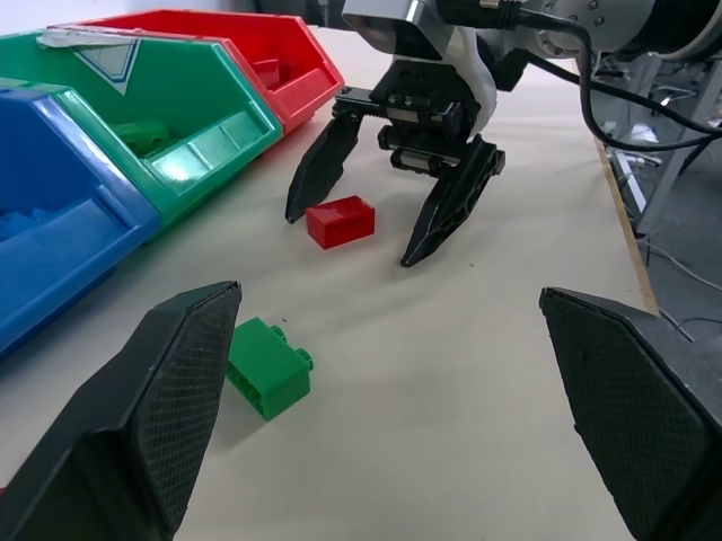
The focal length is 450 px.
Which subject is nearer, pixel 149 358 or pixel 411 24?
pixel 149 358

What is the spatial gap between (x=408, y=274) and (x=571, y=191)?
146 millimetres

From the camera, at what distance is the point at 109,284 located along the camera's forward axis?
0.669 feet

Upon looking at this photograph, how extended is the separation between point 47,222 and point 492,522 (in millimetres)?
175

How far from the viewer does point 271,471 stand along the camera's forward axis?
13.3 centimetres

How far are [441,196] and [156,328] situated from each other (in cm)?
16.7

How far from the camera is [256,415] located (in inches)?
5.87

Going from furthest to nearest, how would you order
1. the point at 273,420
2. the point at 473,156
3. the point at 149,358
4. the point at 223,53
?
1. the point at 223,53
2. the point at 473,156
3. the point at 273,420
4. the point at 149,358

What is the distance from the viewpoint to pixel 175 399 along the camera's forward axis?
66mm

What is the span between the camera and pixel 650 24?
24.7cm

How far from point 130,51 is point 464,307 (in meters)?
0.27

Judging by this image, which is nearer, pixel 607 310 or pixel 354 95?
pixel 607 310

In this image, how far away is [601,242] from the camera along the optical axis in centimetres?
23.9

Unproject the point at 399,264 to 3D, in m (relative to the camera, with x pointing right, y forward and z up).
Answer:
(0.020, 0.219, 0.004)

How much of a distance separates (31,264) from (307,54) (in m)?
0.29

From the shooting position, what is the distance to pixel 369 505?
0.12m

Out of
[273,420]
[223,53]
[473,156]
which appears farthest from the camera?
[223,53]

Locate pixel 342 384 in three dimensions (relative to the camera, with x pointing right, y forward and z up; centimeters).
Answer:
(-0.6, 16.0, -4.1)

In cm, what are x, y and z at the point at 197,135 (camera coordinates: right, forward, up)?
(-8.6, 23.6, 7.3)

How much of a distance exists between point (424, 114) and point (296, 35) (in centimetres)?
19.9

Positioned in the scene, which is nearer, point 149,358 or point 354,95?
point 149,358

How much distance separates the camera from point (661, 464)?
0.06 metres

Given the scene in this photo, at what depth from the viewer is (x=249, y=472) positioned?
0.13m
